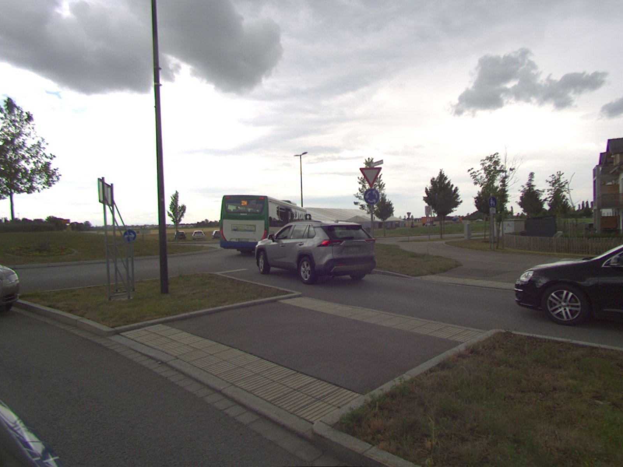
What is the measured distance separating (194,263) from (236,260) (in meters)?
1.89

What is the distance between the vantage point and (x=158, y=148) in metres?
8.47

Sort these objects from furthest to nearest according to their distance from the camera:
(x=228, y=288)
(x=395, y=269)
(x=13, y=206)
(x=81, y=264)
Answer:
(x=13, y=206)
(x=81, y=264)
(x=395, y=269)
(x=228, y=288)

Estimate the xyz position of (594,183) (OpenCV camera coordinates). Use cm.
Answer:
(2973, -514, 3953)

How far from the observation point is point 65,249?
63.5 feet

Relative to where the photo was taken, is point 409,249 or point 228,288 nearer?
point 228,288

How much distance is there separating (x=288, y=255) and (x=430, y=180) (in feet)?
102

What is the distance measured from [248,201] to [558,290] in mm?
14986

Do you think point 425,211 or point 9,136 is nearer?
point 9,136

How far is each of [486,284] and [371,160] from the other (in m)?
14.3

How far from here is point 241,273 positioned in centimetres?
1243

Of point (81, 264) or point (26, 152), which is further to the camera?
point (26, 152)

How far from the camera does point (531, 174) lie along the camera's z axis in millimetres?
37942

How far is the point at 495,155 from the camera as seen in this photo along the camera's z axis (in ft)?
105

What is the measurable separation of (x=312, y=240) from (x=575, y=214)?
2095cm

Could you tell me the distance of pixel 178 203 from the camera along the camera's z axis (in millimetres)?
45084

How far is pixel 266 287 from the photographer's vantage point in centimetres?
906

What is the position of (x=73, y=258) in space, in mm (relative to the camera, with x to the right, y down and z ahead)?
(-10428, 1063, 17476)

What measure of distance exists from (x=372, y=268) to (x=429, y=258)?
8.25 meters

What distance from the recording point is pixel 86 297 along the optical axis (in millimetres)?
8186

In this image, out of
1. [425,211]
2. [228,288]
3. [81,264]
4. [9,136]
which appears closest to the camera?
[228,288]

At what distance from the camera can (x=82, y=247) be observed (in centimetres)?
2022

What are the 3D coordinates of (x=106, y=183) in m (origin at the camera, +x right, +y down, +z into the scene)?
(-4.41, -1.05, 8.58)
